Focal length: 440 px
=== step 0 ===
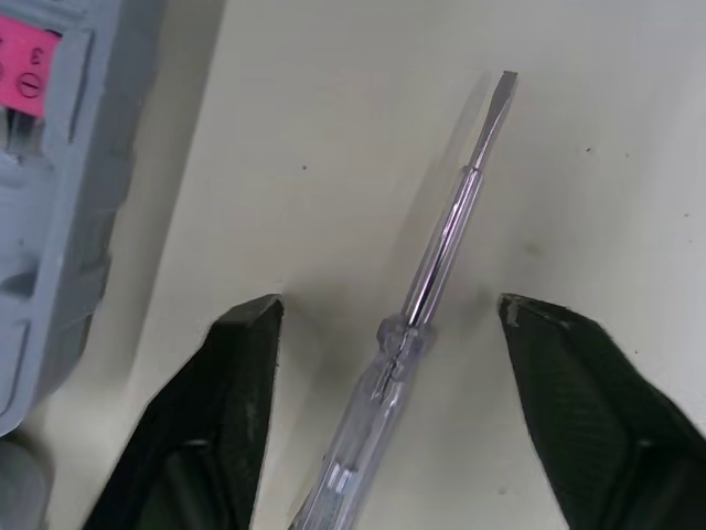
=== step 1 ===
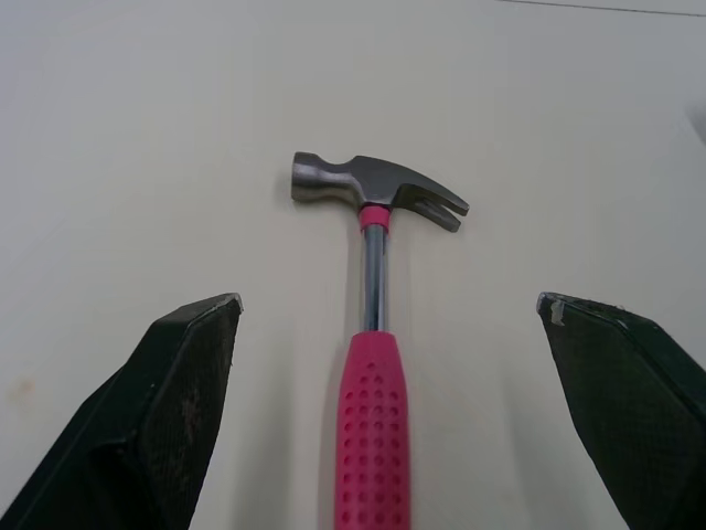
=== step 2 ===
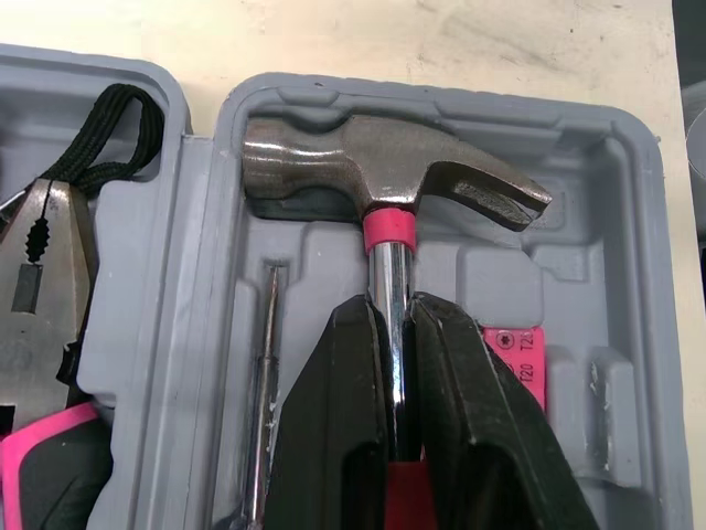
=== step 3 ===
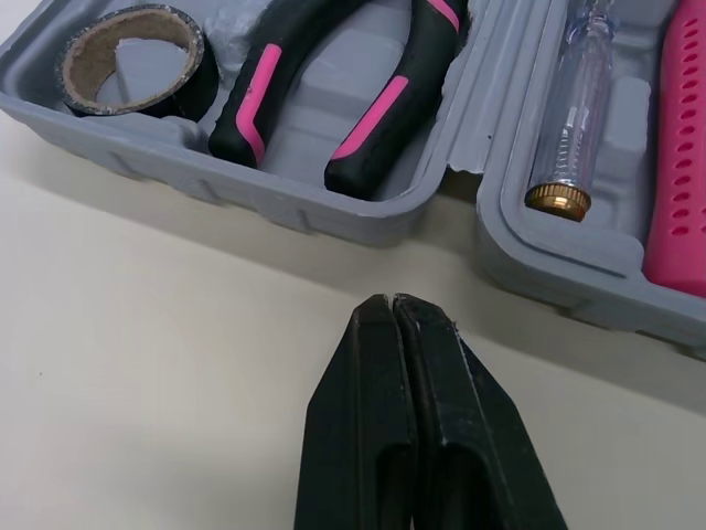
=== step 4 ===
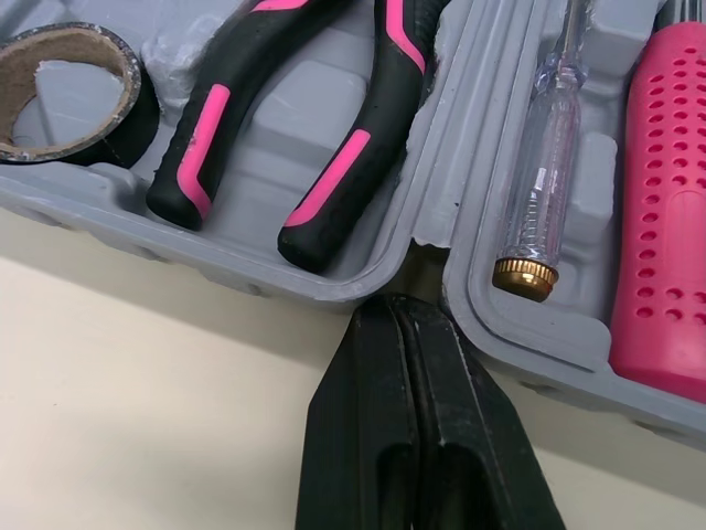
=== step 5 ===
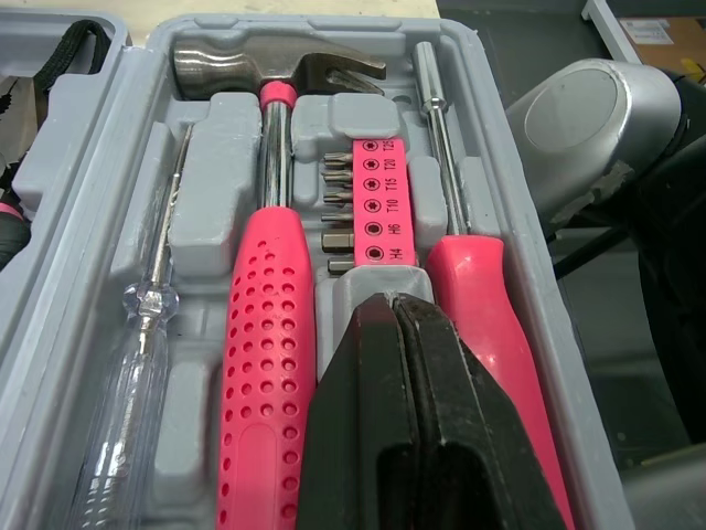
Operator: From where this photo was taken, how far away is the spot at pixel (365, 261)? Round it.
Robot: about 11 cm
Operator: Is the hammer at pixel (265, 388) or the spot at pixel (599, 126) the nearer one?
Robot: the hammer at pixel (265, 388)
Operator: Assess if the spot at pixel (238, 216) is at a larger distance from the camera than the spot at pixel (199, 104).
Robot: no
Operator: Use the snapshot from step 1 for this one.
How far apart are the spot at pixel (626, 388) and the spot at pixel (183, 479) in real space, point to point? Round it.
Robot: about 7 cm
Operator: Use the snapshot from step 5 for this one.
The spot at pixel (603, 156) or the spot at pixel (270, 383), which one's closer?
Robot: the spot at pixel (270, 383)
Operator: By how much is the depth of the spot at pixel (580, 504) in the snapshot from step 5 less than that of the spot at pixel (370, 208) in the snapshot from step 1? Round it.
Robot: 9 cm
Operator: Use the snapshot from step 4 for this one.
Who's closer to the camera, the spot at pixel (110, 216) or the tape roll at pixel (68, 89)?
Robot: the spot at pixel (110, 216)
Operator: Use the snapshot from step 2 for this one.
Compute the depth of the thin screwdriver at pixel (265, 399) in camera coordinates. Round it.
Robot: about 10 cm
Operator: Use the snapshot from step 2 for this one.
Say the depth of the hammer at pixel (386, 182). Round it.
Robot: about 10 cm
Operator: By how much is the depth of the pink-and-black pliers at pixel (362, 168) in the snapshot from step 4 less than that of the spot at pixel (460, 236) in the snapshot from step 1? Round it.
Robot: 9 cm
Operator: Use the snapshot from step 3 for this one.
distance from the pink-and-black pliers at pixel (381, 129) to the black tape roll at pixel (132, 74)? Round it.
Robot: about 7 cm
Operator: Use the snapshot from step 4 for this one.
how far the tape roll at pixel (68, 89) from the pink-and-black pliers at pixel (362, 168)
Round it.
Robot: about 7 cm
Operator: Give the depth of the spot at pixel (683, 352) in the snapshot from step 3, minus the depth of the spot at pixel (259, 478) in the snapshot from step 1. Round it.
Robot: -3 cm
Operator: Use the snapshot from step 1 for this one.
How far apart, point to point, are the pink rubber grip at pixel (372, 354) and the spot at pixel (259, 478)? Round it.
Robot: about 5 cm
